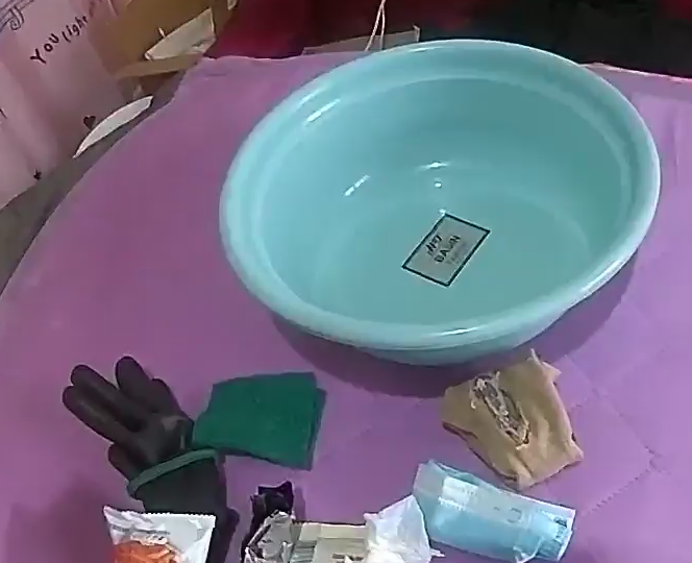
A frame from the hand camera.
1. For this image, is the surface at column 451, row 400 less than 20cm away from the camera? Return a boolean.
False
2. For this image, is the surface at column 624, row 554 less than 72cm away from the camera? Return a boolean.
True
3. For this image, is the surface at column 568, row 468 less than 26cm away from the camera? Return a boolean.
False
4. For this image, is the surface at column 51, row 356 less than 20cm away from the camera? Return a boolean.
False
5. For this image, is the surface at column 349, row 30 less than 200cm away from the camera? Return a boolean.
True
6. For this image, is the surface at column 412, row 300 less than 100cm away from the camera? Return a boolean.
True
